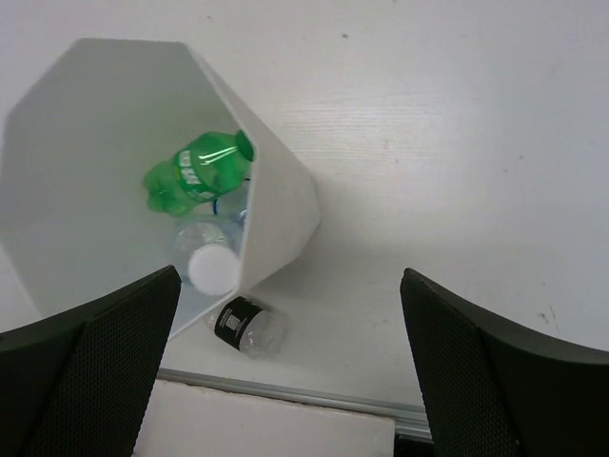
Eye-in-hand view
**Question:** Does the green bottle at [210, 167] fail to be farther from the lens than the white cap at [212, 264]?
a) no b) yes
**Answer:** a

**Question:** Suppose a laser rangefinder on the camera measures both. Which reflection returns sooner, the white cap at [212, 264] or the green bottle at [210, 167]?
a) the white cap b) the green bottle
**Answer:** a

